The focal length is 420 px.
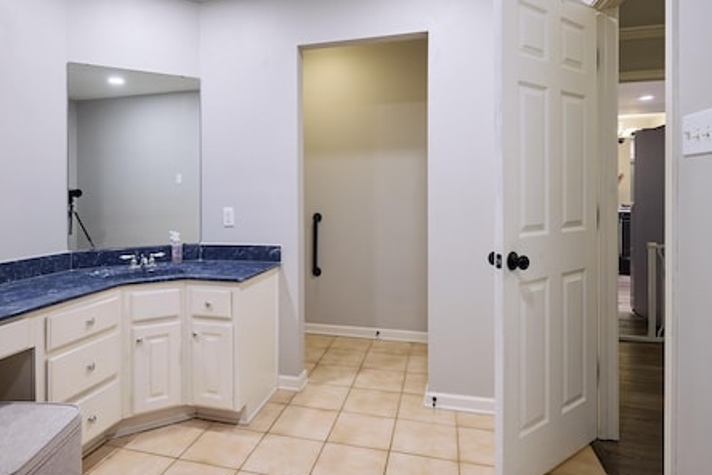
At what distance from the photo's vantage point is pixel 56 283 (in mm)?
2105

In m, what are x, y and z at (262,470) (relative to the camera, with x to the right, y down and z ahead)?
(-0.45, 1.07, 2.05)

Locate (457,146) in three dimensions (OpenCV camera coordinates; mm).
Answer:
(600, -556, 2550)

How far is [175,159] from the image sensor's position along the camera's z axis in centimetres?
278

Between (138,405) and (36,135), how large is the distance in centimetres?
160

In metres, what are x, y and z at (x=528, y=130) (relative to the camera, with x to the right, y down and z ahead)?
(0.73, -0.47, 1.83)

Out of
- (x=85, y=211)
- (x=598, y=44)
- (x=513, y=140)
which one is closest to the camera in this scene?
(x=513, y=140)

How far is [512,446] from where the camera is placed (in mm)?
1909

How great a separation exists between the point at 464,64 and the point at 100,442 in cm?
287

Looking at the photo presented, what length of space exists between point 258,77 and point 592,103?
6.42 ft

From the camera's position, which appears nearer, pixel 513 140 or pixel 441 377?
pixel 513 140

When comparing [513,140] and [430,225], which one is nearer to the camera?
[513,140]

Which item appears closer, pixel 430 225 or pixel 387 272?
pixel 430 225

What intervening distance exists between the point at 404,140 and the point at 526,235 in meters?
1.96

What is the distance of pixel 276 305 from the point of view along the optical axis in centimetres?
279

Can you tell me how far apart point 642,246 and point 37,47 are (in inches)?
213

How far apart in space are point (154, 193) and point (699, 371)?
2.83 m

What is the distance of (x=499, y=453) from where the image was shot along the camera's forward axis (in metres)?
1.88

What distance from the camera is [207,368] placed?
7.70ft

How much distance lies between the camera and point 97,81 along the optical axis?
2474 mm

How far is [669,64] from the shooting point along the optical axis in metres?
1.43

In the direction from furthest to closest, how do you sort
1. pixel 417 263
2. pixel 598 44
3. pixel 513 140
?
pixel 417 263
pixel 598 44
pixel 513 140

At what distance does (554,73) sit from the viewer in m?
1.91
